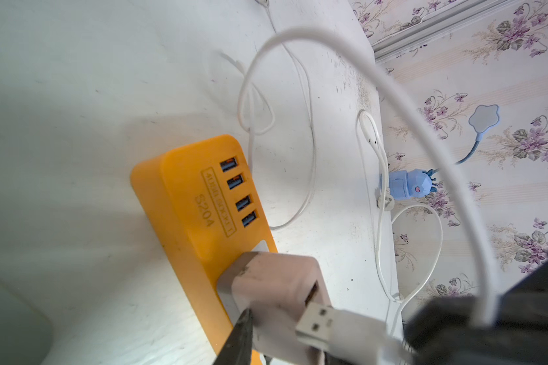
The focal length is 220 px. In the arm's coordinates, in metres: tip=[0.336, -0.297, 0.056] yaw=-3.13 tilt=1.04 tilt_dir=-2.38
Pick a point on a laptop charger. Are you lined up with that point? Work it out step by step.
Laptop charger: at (276, 289)
Going straight down, the gripper lands at: (207, 294)
Error right in the picture ≈ -0.013 m (measured parallel to the ground, though from here the point appears right of the landing spot)
Error up in the picture ≈ 0.014 m
Picture right, in the arm's axes = (cos(yaw), sin(yaw)) = (cos(-3.13), sin(-3.13)) = (-1.000, -0.012)
Picture up, in the arm's axes = (-sin(yaw), cos(yaw)) = (0.012, -1.000)
Move = error right × picture right + error up × picture up = -0.013 × (-1.000, -0.012) + 0.014 × (0.012, -1.000) = (0.013, -0.014) m
New position = tip + move = (0.336, -0.297) + (0.013, -0.014) = (0.349, -0.311) m
Distance to move = √(0.013² + (-0.014)²) = 0.019 m
Lined up (within 0.02 m)? 0.019 < 0.02, so yes
